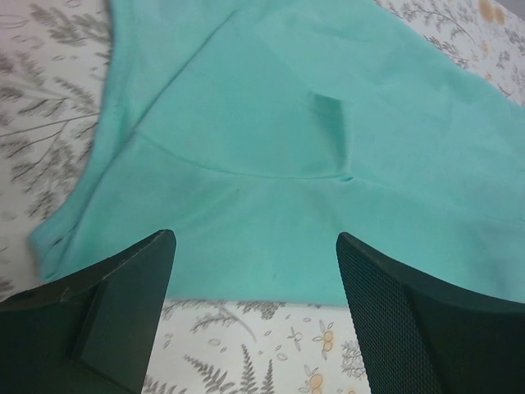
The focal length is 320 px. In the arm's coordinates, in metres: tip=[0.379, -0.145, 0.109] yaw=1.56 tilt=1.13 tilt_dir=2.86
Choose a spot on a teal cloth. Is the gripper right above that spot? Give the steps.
Teal cloth: at (268, 127)
Where the gripper would land: (190, 245)
Error right in the picture ≈ 0.062 m
Error up in the picture ≈ 0.100 m
Picture right, in the arm's axes = (cos(yaw), sin(yaw)) = (cos(1.56), sin(1.56)) = (0.011, 1.000)
Picture up, in the arm's axes = (-sin(yaw), cos(yaw)) = (-1.000, 0.011)
Move = error right × picture right + error up × picture up = 0.062 × (0.011, 1.000) + 0.100 × (-1.000, 0.011) = (-0.099, 0.063) m
New position = tip + move = (0.379, -0.145) + (-0.099, 0.063) = (0.280, -0.082) m
Distance to move = √((-0.099)² + 0.063²) = 0.117 m
Lined up (within 0.02 m)? 0.117 ≥ 0.02, so no
